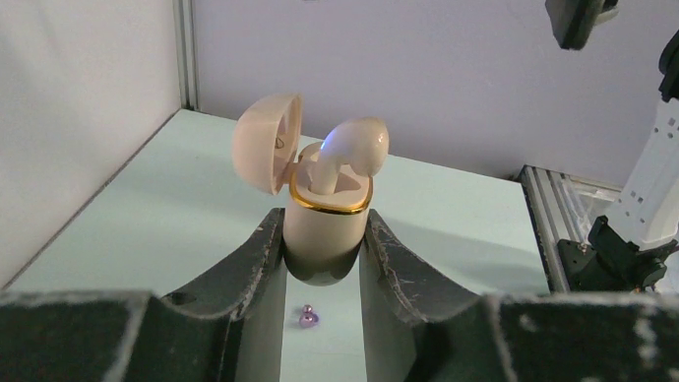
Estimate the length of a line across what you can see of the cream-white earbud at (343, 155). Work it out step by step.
True span ≈ 2.1 cm
Edge pixels: (313, 169), (388, 136)
Apparent span = √((388 - 313)² + (169 - 136)²) = 82 px
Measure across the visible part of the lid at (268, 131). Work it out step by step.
True span ≈ 2.6 cm
Edge pixels: (253, 185), (279, 94)
Apparent span = √((279 - 253)² + (185 - 94)²) = 95 px
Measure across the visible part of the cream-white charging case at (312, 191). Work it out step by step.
True span ≈ 5.2 cm
Edge pixels: (262, 98), (352, 265)
Apparent span = √((352 - 262)² + (265 - 98)²) = 190 px
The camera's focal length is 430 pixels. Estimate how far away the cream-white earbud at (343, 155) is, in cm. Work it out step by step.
Depth = focal length × true span / apparent span = 430 × 2.1 / 82 = 11.0 cm
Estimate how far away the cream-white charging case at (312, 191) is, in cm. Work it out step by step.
Depth = focal length × true span / apparent span = 430 × 5.2 / 190 = 11.8 cm
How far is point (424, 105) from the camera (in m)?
0.83
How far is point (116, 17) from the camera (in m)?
0.62
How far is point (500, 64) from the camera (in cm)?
76.4
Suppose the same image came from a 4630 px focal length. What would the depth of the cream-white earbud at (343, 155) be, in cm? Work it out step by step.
Depth = focal length × true span / apparent span = 4630 × 2.1 / 82 = 118.6 cm
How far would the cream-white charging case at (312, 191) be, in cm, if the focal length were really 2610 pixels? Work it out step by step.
Depth = focal length × true span / apparent span = 2610 × 5.2 / 190 = 71.4 cm
